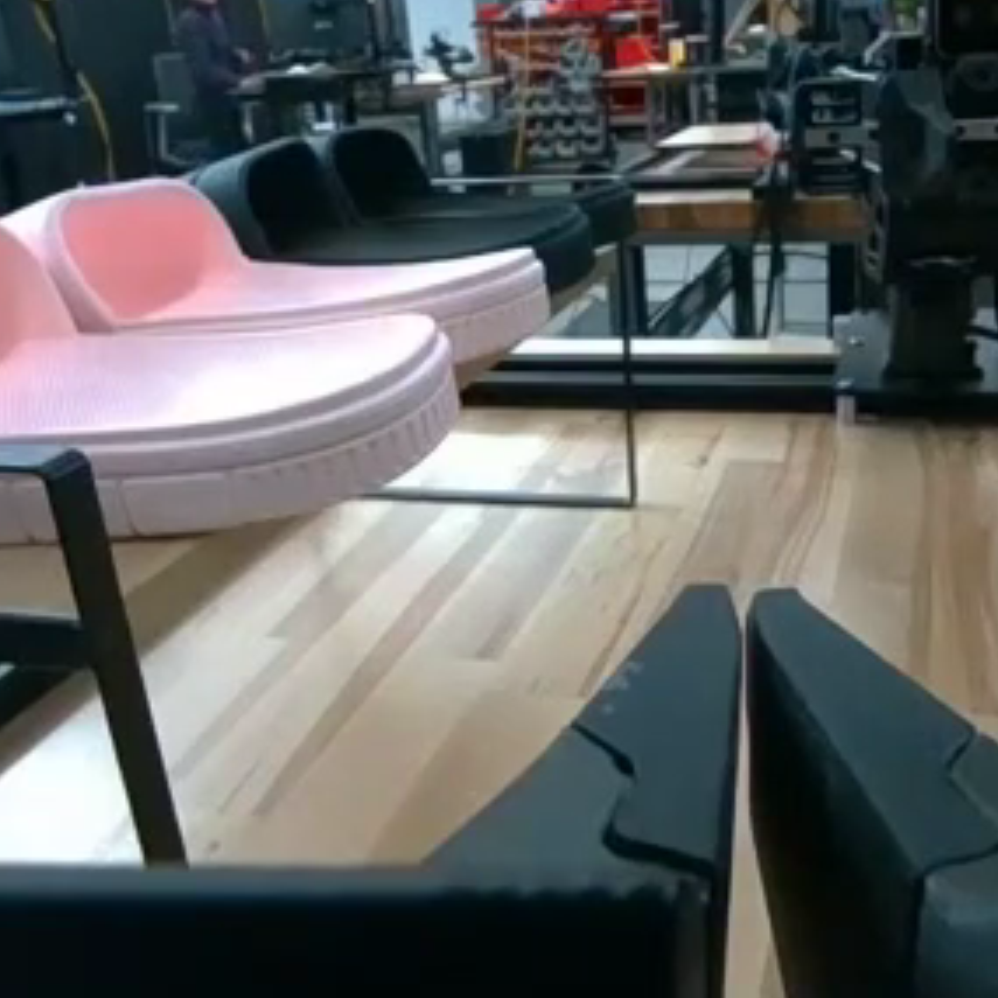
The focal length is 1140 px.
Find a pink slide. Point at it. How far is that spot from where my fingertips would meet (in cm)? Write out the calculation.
Where the fingertips would meet: pixel (757, 646), depth ≈ 11.0 cm
Pink slide: pixel (134, 246), depth ≈ 36.4 cm
Ahead = object depth − fingertip depth = 36.4 − 11.0 = 25.4 cm
Right of the fingertips ≈ -17.6 cm
Down from the fingertips ≈ -8.4 cm
Straight-line distance = √(ahead² + right² + down²) = √(25.4² + (-17.6)² + (-8.4)²) = 32.0 cm
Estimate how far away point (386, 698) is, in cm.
46.9
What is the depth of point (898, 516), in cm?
60.9
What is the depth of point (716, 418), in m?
0.784
